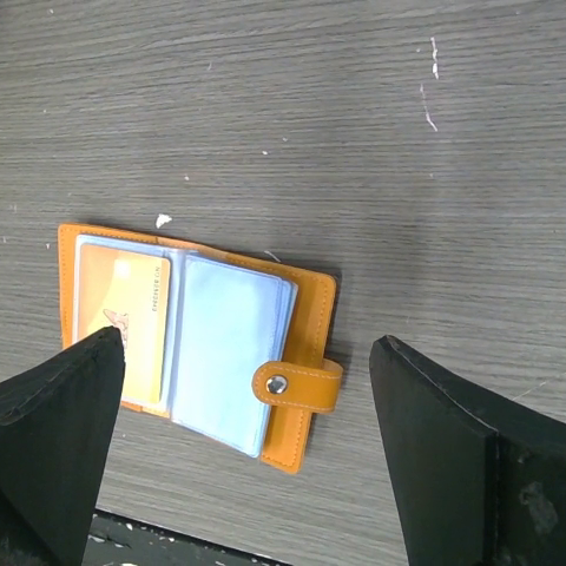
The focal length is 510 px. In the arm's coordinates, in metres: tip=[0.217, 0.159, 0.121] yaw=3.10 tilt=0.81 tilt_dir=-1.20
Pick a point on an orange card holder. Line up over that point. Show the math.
Orange card holder: pixel (307, 372)
Spot straight below the gripper: (329, 291)
Offset right in the picture ≈ -0.006 m
Offset up in the picture ≈ -0.034 m
Picture right, in the arm's axes = (cos(yaw), sin(yaw)) = (cos(3.10), sin(3.10)) = (-0.999, 0.042)
Picture up, in the arm's axes = (-sin(yaw), cos(yaw)) = (-0.042, -0.999)
Move = offset right × picture right + offset up × picture up = -0.006 × (-0.999, 0.042) + (-0.034) × (-0.042, -0.999) = (0.007, 0.034) m
New position = tip + move = (0.217, 0.159) + (0.007, 0.034) = (0.224, 0.193) m
Distance to move = √(0.007² + 0.034²) = 0.035 m
Lined up to begin with (within 0.02 m)? 0.035 ≥ 0.02, so no
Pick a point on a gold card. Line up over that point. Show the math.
Gold card: pixel (123, 291)
Spot straight below the gripper: (329, 291)
Offset right in the picture ≈ -0.118 m
Offset up in the picture ≈ -0.008 m
Picture right, in the arm's axes = (cos(yaw), sin(yaw)) = (cos(3.10), sin(3.10)) = (-0.999, 0.042)
Picture up, in the arm's axes = (-sin(yaw), cos(yaw)) = (-0.042, -0.999)
Move = offset right × picture right + offset up × picture up = -0.118 × (-0.999, 0.042) + (-0.008) × (-0.042, -0.999) = (0.118, 0.003) m
New position = tip + move = (0.217, 0.159) + (0.118, 0.003) = (0.335, 0.162) m
Distance to move = √(0.118² + 0.003²) = 0.118 m
Lined up to begin with (within 0.02 m)? 0.118 ≥ 0.02, so no
